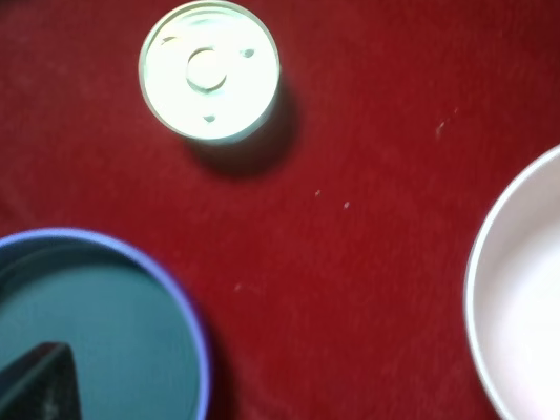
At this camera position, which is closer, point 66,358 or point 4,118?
point 66,358

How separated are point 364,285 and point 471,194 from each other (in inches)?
2.94

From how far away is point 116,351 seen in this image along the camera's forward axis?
33.8 cm

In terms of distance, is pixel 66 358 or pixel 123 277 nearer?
pixel 66 358

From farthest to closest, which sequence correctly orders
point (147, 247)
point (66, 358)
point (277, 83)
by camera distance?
point (147, 247) > point (277, 83) > point (66, 358)

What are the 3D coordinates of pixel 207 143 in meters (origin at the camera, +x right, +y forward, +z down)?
(-0.037, 0.326, -0.034)

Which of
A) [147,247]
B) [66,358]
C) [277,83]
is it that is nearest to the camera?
[66,358]

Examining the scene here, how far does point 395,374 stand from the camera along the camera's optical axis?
0.331m

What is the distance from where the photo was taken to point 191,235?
1.121 ft

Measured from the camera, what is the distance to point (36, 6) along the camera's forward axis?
13.97 inches

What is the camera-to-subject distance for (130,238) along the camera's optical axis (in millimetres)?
344

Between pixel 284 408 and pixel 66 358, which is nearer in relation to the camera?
pixel 66 358

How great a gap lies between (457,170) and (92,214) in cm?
19.5

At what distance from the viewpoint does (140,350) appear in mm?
337

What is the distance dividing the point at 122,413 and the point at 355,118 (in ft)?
0.647

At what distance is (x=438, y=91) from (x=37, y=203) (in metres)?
0.222

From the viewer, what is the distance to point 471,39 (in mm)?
346

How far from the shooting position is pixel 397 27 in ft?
1.140

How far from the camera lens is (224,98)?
1.038 ft

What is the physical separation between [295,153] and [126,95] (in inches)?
3.78

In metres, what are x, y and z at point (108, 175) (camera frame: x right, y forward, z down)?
(-0.091, 0.346, -0.018)

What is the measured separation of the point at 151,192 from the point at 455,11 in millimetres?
191

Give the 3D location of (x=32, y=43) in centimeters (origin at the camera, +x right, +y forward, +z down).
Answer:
(-13.3, 35.3, -8.9)
